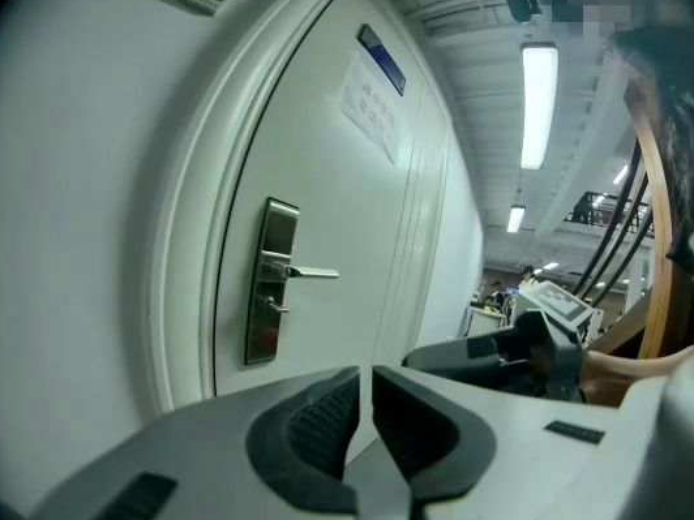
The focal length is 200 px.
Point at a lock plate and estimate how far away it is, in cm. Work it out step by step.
Position in the image: (269, 283)
Edge pixels: (252, 280), (285, 285)
Size in pixels = √((285 − 252)² + (285 − 280)²) = 33 px
Real size ≈ 6.1 cm
Depth = focal length × real size ÷ size in pixels = 200 × 6.1 ÷ 33 = 37.0 cm
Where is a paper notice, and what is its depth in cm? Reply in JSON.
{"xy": [375, 101], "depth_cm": 47.9}
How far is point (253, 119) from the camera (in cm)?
26.2
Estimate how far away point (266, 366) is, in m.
0.38
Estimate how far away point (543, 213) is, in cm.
240.7
